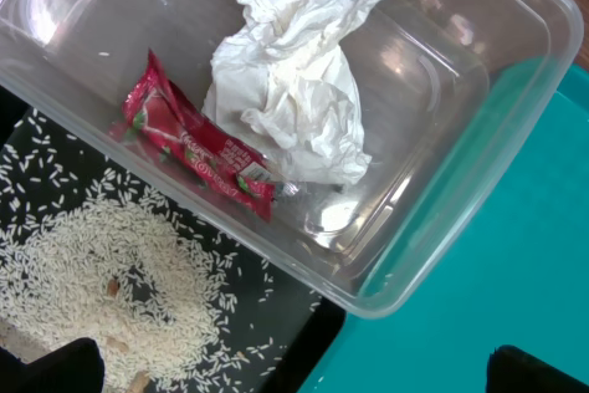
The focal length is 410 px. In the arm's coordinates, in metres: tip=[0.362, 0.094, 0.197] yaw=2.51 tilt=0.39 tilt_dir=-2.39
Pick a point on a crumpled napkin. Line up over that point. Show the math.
Crumpled napkin: pixel (290, 86)
Spot straight below the gripper: (279, 274)
Gap right in the picture ≈ 0.007 m
Gap up in the picture ≈ 0.103 m
Picture right, in the arm's axes = (cos(yaw), sin(yaw)) = (cos(2.51), sin(2.51)) = (-0.807, 0.590)
Picture up, in the arm's axes = (-sin(yaw), cos(yaw)) = (-0.590, -0.807)
Move = gap right * picture right + gap up * picture up = 0.007 * (-0.807, 0.590) + 0.103 * (-0.590, -0.807) = (-0.066, -0.079) m
New position = tip + move = (0.362, 0.094) + (-0.066, -0.079) = (0.296, 0.015) m
Length of the move = sqrt((-0.066)^2 + (-0.079)^2) = 0.103 m
Lined up before moving (within 0.02 m)? 0.103 >= 0.02, so no
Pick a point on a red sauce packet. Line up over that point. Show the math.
Red sauce packet: pixel (196, 136)
Spot straight below the gripper: (279, 274)
Gap right in the picture ≈ -0.048 m
Gap up in the picture ≈ 0.070 m
Picture right, in the arm's axes = (cos(yaw), sin(yaw)) = (cos(2.51), sin(2.51)) = (-0.807, 0.590)
Picture up, in the arm's axes = (-sin(yaw), cos(yaw)) = (-0.590, -0.807)
Move = gap right * picture right + gap up * picture up = -0.048 * (-0.807, 0.590) + 0.070 * (-0.590, -0.807) = (-0.003, -0.085) m
New position = tip + move = (0.362, 0.094) + (-0.003, -0.085) = (0.359, 0.009) m
Length of the move = sqrt((-0.003)^2 + (-0.085)^2) = 0.085 m
Lined up before moving (within 0.02 m)? 0.085 >= 0.02, so no
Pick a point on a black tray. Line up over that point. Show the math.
Black tray: pixel (308, 355)
Spot straight below the gripper: (279, 274)
Gap right in the picture ≈ 0.025 m
Gap up in the picture ≈ -0.081 m
Picture right, in the arm's axes = (cos(yaw), sin(yaw)) = (cos(2.51), sin(2.51)) = (-0.807, 0.590)
Picture up, in the arm's axes = (-sin(yaw), cos(yaw)) = (-0.590, -0.807)
Move = gap right * picture right + gap up * picture up = 0.025 * (-0.807, 0.590) + (-0.081) * (-0.590, -0.807) = (0.028, 0.080) m
New position = tip + move = (0.362, 0.094) + (0.028, 0.080) = (0.390, 0.174) m
Length of the move = sqrt(0.028^2 + 0.080^2) = 0.085 m
Lined up before moving (within 0.02 m)? 0.085 >= 0.02, so no
